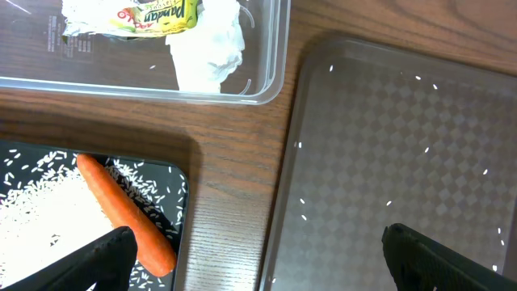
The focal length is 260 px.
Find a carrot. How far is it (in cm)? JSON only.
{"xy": [155, 255], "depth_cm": 24.6}
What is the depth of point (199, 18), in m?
0.240
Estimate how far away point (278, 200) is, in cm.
27.9
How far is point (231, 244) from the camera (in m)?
0.280
